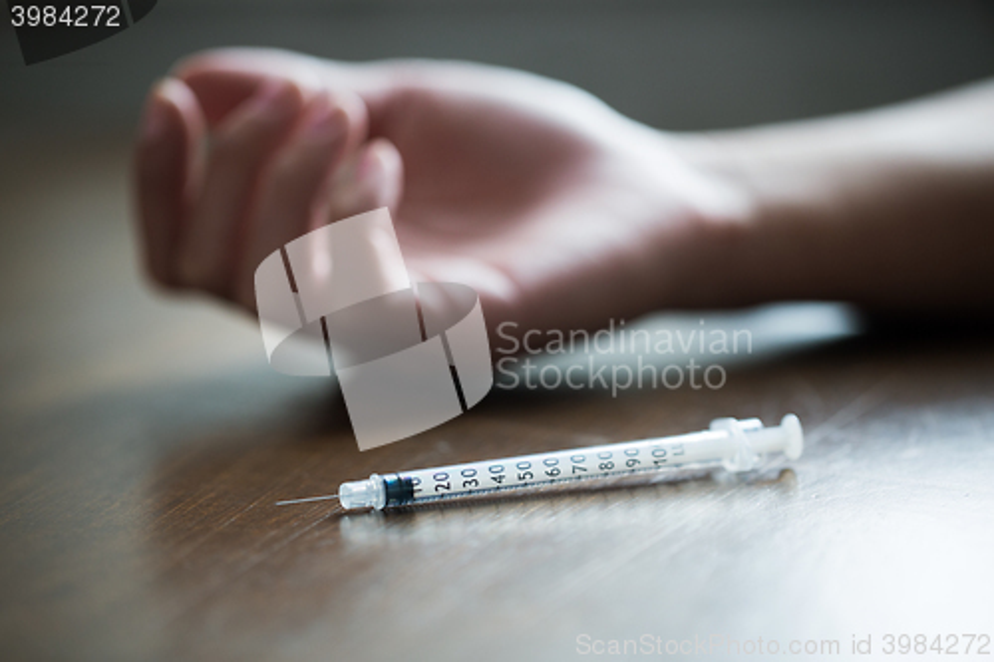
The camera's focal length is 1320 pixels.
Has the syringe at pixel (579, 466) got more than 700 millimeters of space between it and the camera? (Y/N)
N
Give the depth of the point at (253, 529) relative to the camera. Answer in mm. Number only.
265
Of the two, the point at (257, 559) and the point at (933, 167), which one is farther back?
point at (933, 167)
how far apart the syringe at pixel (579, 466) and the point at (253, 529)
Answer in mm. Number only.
71
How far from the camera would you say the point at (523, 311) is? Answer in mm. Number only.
341
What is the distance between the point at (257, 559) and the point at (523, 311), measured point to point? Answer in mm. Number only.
114
